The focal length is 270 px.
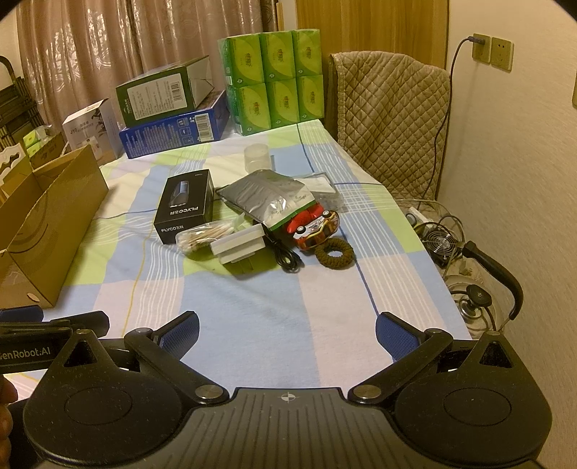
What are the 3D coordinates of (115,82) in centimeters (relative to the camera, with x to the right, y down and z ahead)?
(-110.8, -107.6, 121.3)

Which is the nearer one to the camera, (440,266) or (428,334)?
(428,334)

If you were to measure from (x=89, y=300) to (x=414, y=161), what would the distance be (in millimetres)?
965

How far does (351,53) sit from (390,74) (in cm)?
13.6

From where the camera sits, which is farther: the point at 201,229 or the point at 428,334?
the point at 201,229

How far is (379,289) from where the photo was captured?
11.70 inches

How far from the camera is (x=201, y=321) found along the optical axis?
0.284 meters

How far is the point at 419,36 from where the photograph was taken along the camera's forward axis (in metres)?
0.575

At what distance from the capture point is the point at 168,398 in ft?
0.166

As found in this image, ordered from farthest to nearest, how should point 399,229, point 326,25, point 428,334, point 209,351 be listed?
point 326,25, point 399,229, point 209,351, point 428,334

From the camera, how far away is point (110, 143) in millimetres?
612

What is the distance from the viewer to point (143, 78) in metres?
0.486

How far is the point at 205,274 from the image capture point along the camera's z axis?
331 millimetres

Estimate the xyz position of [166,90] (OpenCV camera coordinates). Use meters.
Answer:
(-0.293, -0.385, 0.519)

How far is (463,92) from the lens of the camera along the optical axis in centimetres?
60.9

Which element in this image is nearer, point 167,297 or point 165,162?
point 167,297

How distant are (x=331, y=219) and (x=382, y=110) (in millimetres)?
590

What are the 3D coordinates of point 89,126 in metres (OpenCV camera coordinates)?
(-0.560, -0.347, 0.546)

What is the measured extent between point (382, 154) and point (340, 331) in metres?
0.720

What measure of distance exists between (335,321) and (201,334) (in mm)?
145

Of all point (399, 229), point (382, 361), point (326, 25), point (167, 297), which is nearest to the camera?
point (382, 361)

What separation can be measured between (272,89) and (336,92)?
0.672ft

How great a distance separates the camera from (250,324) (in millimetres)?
278
